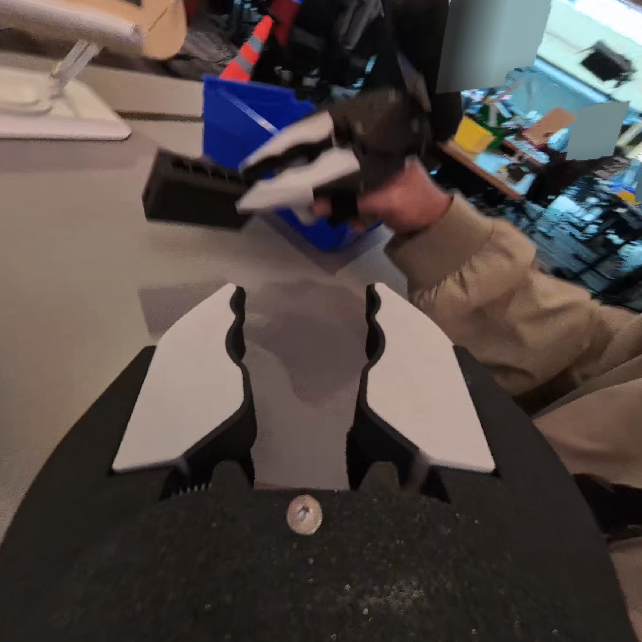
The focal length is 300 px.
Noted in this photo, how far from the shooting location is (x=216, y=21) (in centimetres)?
404.0

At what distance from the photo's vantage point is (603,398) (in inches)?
10.38

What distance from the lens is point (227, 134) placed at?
408 mm

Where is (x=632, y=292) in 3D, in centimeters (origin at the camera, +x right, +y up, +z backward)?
(322.3, 31.5, -321.0)

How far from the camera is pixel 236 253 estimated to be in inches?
13.72

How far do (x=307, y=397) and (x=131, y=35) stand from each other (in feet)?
1.37

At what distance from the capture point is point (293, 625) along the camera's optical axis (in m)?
0.04

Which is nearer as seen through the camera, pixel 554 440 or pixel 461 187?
pixel 554 440

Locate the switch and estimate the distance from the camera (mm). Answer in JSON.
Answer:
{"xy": [193, 192], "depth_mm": 209}

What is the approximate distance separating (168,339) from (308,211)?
197mm

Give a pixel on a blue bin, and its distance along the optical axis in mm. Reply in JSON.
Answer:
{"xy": [246, 120], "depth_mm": 378}

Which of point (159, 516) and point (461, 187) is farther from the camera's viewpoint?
point (461, 187)

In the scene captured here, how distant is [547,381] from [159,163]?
1.382ft

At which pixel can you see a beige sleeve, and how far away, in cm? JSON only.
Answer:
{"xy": [491, 299], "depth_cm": 29.0}

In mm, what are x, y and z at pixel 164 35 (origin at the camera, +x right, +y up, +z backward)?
(-190, 346, -335)

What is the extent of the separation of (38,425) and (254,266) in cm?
23.2

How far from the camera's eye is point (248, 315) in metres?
0.30

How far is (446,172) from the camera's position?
5.296 ft

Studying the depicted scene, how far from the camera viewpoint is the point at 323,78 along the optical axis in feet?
9.27

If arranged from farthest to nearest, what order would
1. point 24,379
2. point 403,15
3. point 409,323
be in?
point 24,379, point 403,15, point 409,323
